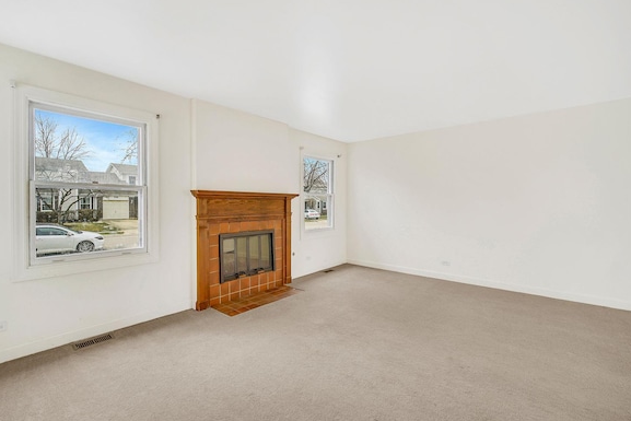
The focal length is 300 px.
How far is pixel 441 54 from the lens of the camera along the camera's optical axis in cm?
256

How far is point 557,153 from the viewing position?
13.8 feet

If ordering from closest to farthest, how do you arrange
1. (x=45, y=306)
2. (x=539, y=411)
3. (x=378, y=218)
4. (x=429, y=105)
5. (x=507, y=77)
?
1. (x=539, y=411)
2. (x=45, y=306)
3. (x=507, y=77)
4. (x=429, y=105)
5. (x=378, y=218)

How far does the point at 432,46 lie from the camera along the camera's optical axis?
2.43 meters

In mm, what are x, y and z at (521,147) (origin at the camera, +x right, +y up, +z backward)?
(2964, 924, -4456)

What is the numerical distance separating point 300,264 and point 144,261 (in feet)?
8.61

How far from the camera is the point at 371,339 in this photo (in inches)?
116

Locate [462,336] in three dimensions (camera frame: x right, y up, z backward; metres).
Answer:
(1.43, -1.23, -3.07)

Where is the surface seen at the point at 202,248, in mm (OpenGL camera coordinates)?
(-1371, -460, -3612)

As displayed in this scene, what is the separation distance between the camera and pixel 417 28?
218 cm

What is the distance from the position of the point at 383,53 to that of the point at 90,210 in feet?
10.2

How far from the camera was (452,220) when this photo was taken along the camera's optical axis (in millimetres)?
5110

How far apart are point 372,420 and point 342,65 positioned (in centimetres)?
275

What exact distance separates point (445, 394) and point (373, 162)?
14.5ft

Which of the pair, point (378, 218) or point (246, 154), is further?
point (378, 218)

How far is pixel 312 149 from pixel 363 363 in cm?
388

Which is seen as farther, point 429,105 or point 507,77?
point 429,105

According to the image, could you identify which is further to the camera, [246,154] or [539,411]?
[246,154]

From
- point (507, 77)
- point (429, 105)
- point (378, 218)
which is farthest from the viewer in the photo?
point (378, 218)

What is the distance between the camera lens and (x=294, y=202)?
5198 mm

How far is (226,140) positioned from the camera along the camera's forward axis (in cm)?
392

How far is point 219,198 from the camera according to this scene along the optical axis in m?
3.79

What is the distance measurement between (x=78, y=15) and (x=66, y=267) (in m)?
2.08
